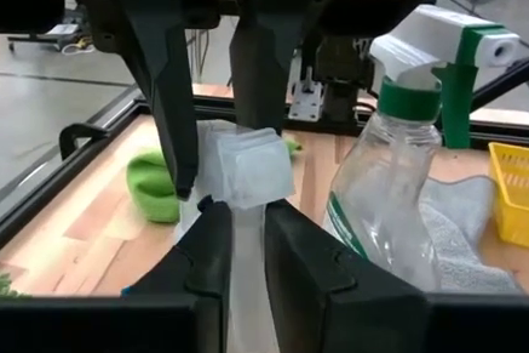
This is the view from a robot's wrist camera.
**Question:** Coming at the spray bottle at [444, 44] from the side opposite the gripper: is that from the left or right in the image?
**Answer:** right

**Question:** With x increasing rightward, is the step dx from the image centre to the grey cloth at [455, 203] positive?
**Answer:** yes

